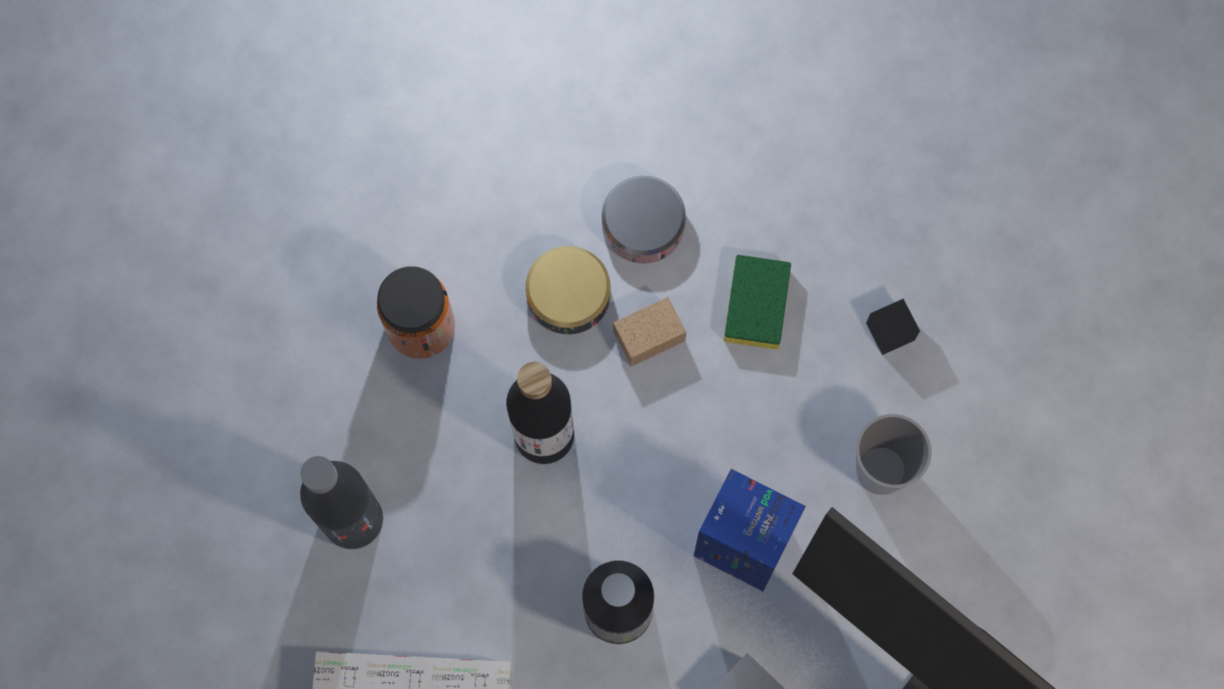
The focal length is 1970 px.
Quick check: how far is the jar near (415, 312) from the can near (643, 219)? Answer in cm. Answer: 26cm
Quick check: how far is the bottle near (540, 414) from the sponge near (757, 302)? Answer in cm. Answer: 29cm
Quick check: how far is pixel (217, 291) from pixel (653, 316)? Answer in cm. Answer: 44cm
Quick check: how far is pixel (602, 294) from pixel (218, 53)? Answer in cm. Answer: 49cm
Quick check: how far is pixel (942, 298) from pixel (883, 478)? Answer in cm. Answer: 20cm
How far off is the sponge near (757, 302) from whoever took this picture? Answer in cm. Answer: 196cm
